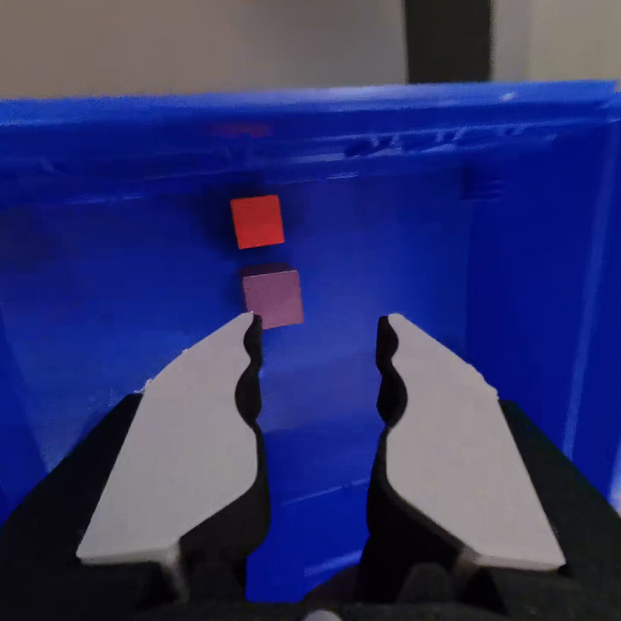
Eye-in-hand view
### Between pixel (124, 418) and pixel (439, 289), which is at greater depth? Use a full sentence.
Between pixel (124, 418) and pixel (439, 289), the object deeper in the scene is pixel (439, 289).

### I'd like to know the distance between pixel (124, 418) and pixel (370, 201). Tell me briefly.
The distance separating pixel (124, 418) and pixel (370, 201) is roughly 17.0cm.

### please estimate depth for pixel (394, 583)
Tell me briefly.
The photo places pixel (394, 583) at a depth of 16.0cm.

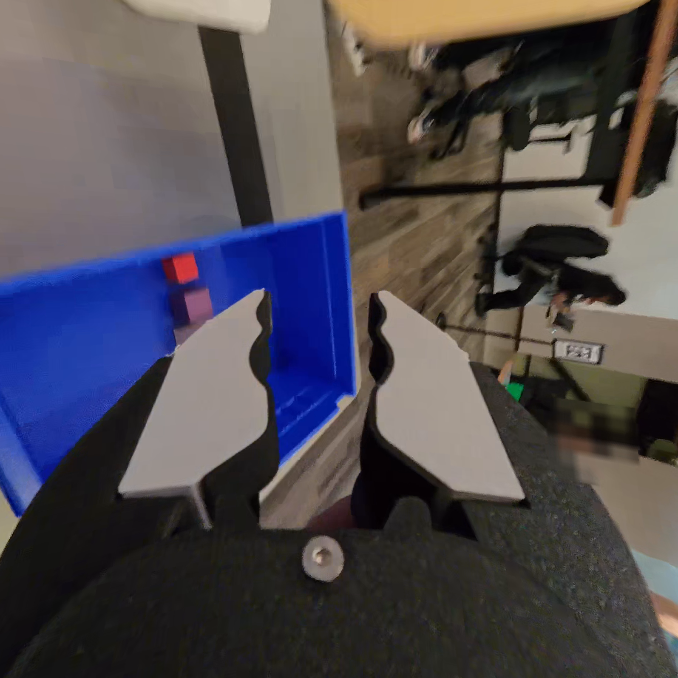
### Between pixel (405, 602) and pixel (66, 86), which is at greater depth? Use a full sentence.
Between pixel (405, 602) and pixel (66, 86), the object deeper in the scene is pixel (66, 86).

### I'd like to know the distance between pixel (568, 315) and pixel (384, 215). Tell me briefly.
The distance separating pixel (568, 315) and pixel (384, 215) is roughly 296.8cm.

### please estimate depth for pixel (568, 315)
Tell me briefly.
The photo places pixel (568, 315) at a depth of 392.8cm.

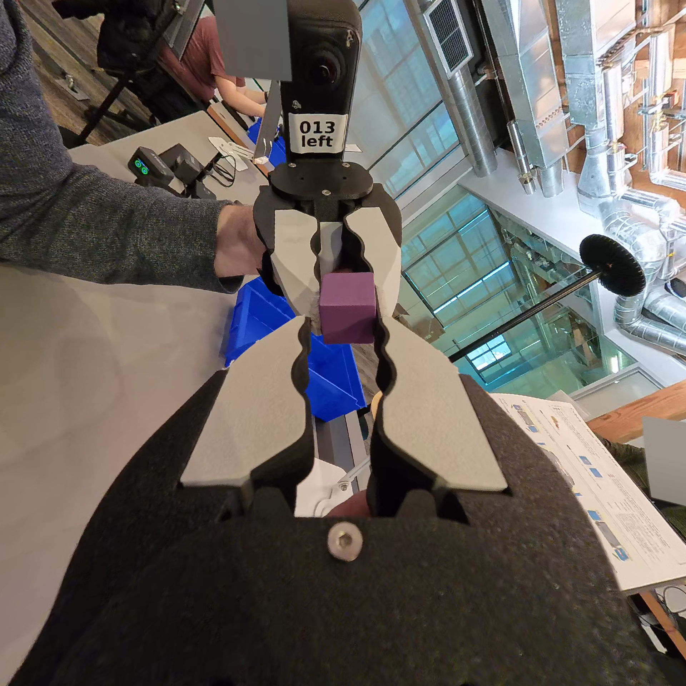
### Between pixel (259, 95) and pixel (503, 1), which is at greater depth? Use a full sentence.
Between pixel (259, 95) and pixel (503, 1), the object deeper in the scene is pixel (503, 1).

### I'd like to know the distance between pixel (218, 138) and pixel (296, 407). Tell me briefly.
The distance separating pixel (218, 138) and pixel (296, 407) is roughly 171.8cm.

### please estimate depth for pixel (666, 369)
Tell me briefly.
The photo places pixel (666, 369) at a depth of 299.4cm.

